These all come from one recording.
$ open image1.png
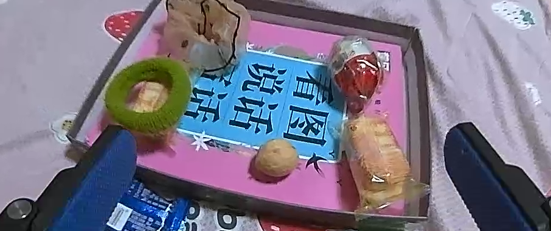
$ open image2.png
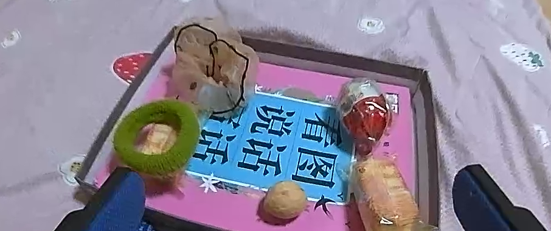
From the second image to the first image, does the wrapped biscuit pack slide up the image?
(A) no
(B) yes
B
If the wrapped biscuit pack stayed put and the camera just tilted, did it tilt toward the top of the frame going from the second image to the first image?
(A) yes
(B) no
B
